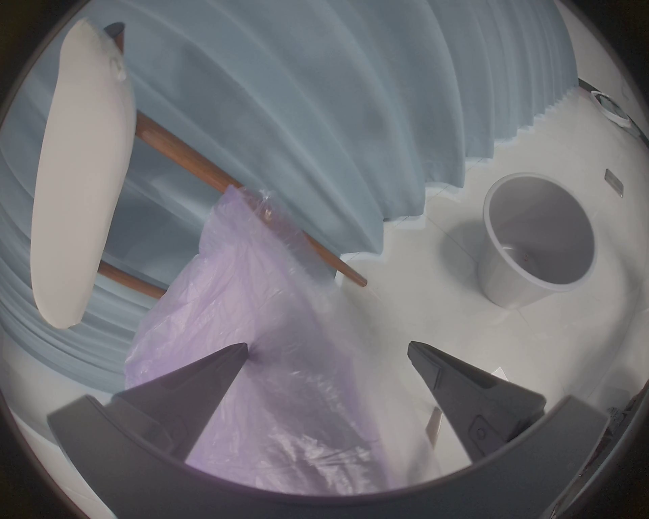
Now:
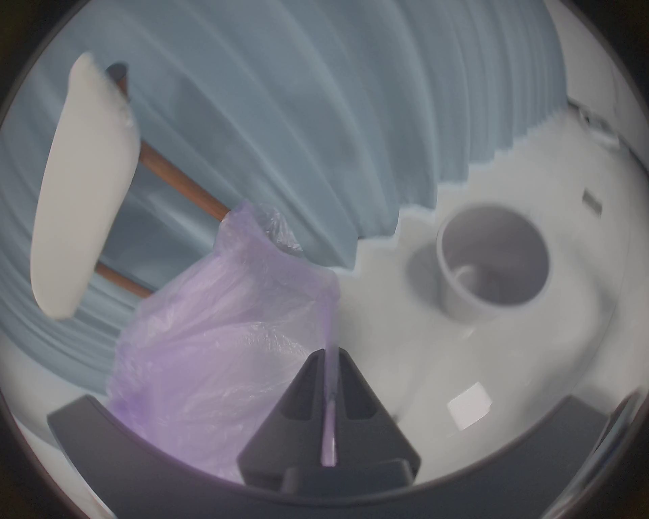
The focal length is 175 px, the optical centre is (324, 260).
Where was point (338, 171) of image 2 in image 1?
[362, 145]
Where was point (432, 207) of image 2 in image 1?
[460, 185]
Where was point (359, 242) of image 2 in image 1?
[385, 224]
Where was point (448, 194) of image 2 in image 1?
[475, 171]
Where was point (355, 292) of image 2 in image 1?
[384, 278]
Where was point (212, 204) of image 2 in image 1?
[224, 180]
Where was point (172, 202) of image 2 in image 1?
[180, 187]
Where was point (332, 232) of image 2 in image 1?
[359, 212]
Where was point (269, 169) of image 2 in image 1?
[290, 140]
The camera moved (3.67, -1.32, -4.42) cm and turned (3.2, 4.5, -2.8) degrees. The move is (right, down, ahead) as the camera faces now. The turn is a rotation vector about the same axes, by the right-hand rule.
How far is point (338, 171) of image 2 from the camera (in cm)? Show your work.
Match in image 1: (362, 145)
Lens distortion: too large to triangulate
Estimated depth ≈ 41.4 cm
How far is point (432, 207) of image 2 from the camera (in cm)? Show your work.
Match in image 1: (460, 185)
Lens distortion: too large to triangulate
Estimated depth ≈ 53.3 cm
